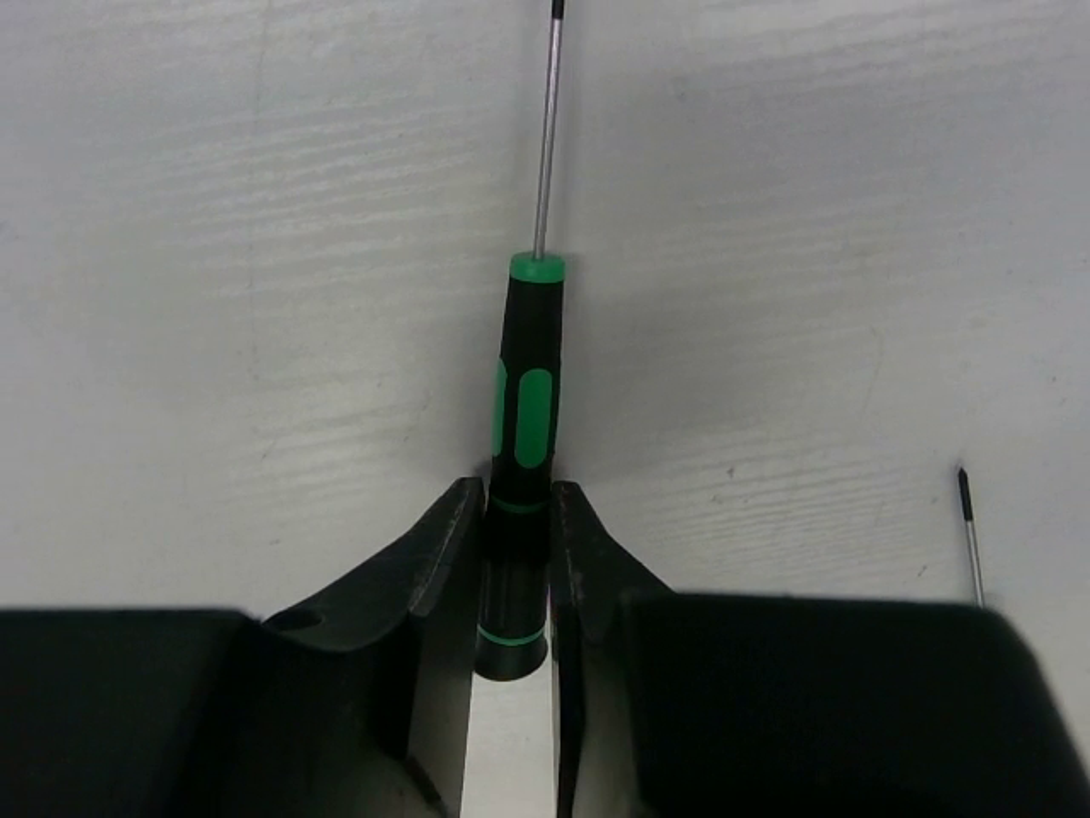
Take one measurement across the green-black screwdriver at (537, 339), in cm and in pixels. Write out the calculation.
Physical size ≈ 1.1 cm
Edges: (503, 338), (559, 341)
Size in pixels = √((559 − 503)² + (341 − 338)²) = 56 px
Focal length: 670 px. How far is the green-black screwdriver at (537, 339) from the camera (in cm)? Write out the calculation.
Distance = focal length × physical size ÷ size in pixels = 670 × 1.1 ÷ 56 = 13.2 cm
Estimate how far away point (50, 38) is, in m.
0.107
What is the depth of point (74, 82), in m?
0.110
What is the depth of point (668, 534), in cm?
15.9
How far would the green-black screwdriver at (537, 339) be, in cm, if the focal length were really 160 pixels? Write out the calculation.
Distance = focal length × physical size ÷ size in pixels = 160 × 1.1 ÷ 56 = 3.1 cm
